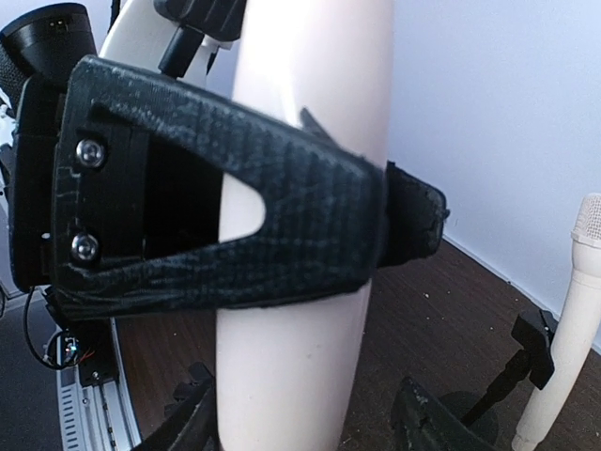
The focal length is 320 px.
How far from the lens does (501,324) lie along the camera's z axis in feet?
1.580

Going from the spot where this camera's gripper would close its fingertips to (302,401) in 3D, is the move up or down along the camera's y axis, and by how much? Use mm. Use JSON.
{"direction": "up", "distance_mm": 18}

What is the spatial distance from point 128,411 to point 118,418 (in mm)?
19

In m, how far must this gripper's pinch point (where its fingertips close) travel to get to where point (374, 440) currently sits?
0.346

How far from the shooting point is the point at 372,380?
41.7cm

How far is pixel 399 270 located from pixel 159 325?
46.5cm

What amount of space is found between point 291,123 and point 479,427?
0.456 metres

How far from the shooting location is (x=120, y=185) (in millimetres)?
60

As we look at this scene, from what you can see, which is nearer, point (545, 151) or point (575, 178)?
point (575, 178)

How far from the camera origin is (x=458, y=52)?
1.811 ft

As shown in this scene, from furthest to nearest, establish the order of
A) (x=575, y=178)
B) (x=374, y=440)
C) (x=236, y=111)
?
(x=575, y=178), (x=374, y=440), (x=236, y=111)

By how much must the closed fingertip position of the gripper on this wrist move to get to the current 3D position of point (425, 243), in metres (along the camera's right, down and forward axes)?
(0.035, -0.048, 0.000)

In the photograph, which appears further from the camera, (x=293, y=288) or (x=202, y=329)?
(x=202, y=329)

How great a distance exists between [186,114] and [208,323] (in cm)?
51.0

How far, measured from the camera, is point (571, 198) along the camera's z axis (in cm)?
43.5

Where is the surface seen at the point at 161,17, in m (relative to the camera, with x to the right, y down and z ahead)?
(-0.050, -0.071, 0.087)

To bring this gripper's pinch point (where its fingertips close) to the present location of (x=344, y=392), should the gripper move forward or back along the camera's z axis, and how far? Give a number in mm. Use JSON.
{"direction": "back", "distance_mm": 28}

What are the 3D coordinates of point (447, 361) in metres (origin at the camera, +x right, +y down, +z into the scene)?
(0.223, 0.216, 0.432)

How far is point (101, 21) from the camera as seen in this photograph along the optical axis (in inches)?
15.58

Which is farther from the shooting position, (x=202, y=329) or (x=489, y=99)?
(x=489, y=99)

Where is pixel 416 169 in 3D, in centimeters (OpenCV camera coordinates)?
(27.9, -13.4, 75.9)

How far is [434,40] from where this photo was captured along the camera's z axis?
590 millimetres

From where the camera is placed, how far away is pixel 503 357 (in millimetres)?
424

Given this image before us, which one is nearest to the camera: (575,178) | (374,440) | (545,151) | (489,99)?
(374,440)

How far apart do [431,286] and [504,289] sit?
0.166 m

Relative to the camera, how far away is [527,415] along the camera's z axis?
193 millimetres
